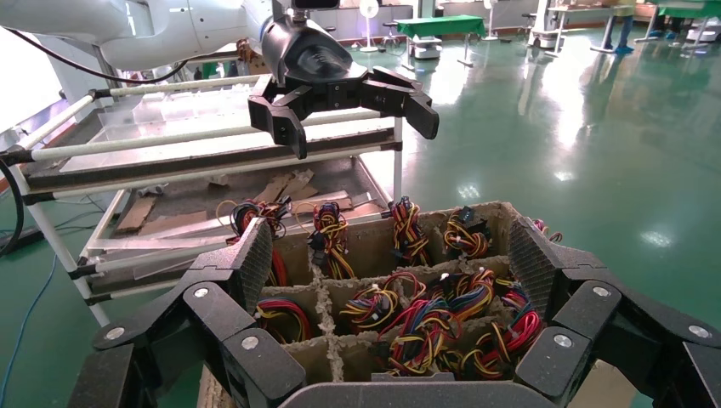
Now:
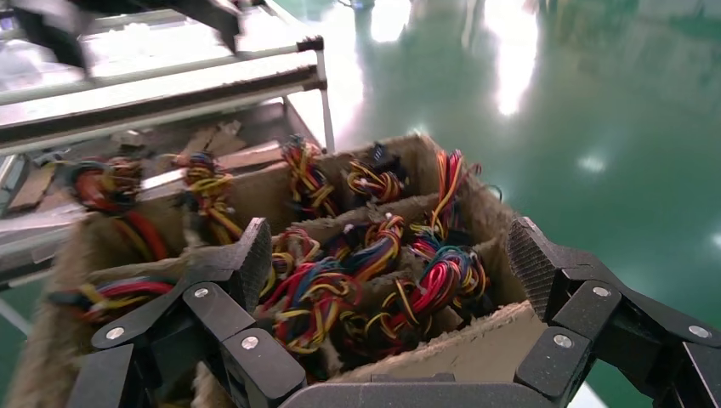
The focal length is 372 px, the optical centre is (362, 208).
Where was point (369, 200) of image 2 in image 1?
[460, 254]
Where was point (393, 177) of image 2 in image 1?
[482, 237]
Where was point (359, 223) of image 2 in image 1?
[453, 273]
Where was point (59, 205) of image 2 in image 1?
[157, 231]
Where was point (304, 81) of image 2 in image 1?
[383, 142]
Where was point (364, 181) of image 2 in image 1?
[458, 238]
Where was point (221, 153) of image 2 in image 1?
[296, 198]
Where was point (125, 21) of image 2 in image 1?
[233, 82]
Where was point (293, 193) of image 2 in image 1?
[395, 242]
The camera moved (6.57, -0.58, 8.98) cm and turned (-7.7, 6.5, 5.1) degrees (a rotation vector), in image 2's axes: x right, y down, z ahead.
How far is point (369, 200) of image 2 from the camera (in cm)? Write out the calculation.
In image 1: (460, 254)
Lens distortion: small
With the camera's turn undone = (460, 254) rotated by (7.7, -6.5, -5.1) degrees = (417, 197)
Shift in x = 417 − 369 = 48 px
Pixels from centre = 417 − 362 = 55 px
Depth = (focal length × move right − pixels from centre × move ahead) / shift = (372 × 6.57 − 55 × 8.98) / 48 = (2444.04 − 493.9) / 48 = 1950.14 / 48 = 40.6 cm
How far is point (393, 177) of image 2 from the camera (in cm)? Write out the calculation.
In image 1: (482, 237)
Lens distortion: small
With the camera's turn undone = (482, 237) rotated by (7.7, -6.5, -5.1) degrees = (437, 178)
Shift in x = 437 − 393 = 44 px
Pixels from centre = 437 − 362 = 75 px
Depth = (focal length × move right − pixels from centre × move ahead) / shift = (372 × 6.57 − 75 × 8.98) / 44 = (2444.04 − 673.5) / 44 = 1770.54 / 44 = 40.2 cm
